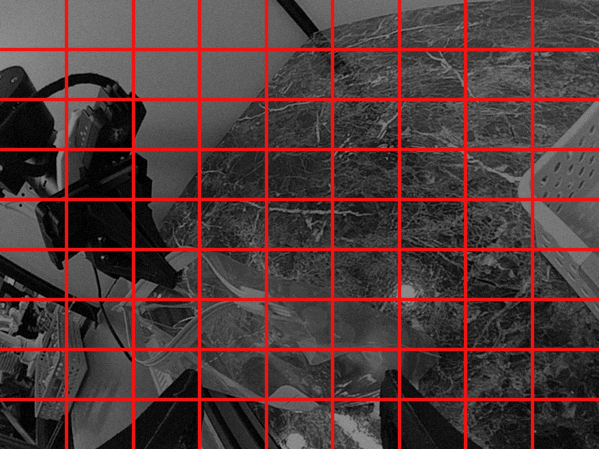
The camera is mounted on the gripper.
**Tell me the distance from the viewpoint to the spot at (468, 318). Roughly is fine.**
22 cm

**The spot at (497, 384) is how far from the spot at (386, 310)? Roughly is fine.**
12 cm

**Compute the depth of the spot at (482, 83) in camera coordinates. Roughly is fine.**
32 cm

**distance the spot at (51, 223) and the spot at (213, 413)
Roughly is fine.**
27 cm

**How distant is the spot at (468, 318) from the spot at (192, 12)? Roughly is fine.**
85 cm

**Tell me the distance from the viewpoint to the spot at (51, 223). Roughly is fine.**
18 cm

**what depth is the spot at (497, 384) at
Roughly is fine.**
17 cm

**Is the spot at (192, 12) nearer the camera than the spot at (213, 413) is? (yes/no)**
No

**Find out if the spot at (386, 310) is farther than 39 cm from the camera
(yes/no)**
No

